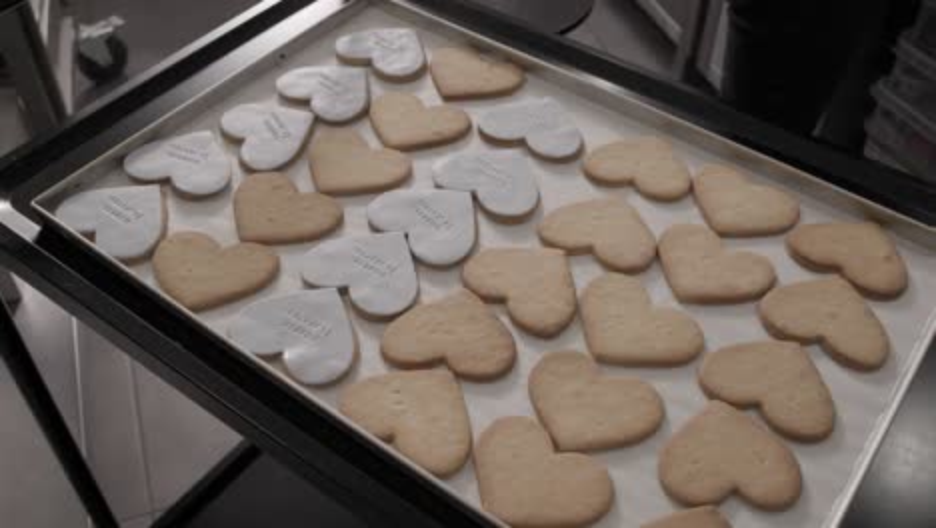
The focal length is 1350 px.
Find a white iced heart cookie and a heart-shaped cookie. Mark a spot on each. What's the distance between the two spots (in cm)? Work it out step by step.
White iced heart cookie: at (301, 335), depth ≈ 83.7 cm
Heart-shaped cookie: at (729, 463), depth ≈ 77.2 cm
Gap across the image ≈ 26.2 cm
Depth gap = 83.7 - 77.2 = 6.5 cm
Distance = √(gap across the image² + depth gap²) = √(26.2² + 6.5²) = 27.0 cm
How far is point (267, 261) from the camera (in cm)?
88.0
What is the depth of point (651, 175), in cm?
92.9
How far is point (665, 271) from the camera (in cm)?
88.3
